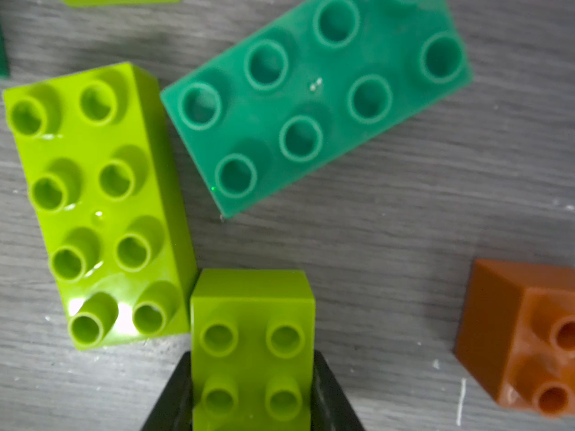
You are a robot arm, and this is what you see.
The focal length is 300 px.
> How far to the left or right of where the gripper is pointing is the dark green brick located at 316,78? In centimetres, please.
1.3 cm to the right
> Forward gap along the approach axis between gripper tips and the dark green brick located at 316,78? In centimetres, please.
around 0.9 cm
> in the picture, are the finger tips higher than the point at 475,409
yes
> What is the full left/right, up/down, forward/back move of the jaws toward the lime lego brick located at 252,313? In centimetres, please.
0.1 cm to the left / 2.8 cm up / 0.7 cm back
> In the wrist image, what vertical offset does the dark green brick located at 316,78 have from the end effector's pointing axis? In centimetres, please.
7.9 cm up
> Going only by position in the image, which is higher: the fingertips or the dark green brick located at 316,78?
the dark green brick located at 316,78
